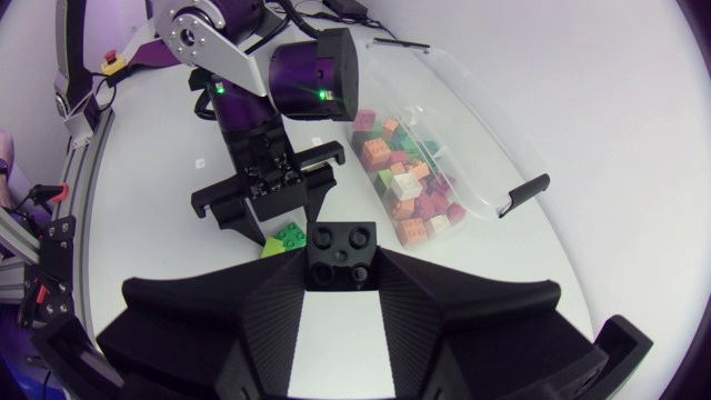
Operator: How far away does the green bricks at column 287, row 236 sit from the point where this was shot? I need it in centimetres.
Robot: 29.9 centimetres
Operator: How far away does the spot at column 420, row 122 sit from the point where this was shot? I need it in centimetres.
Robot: 22.4 centimetres
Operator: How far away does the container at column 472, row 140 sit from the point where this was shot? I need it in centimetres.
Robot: 35.5 centimetres
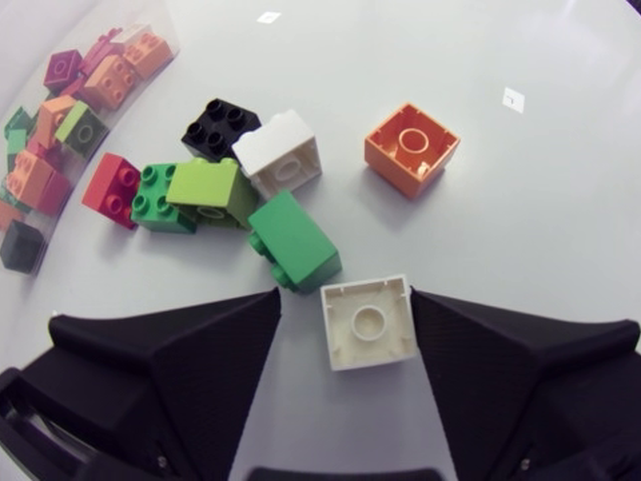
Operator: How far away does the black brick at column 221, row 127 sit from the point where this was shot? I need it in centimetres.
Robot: 14.4 centimetres
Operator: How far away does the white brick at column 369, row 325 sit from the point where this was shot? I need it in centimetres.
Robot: 10.3 centimetres
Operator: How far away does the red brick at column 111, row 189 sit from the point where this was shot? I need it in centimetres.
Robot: 12.9 centimetres
